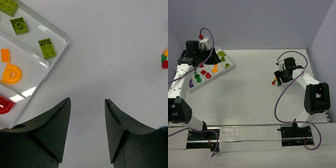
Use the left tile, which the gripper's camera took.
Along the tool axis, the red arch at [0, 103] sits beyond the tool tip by 83 millimeters.
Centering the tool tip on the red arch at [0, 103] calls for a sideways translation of 209 millimeters to the left.
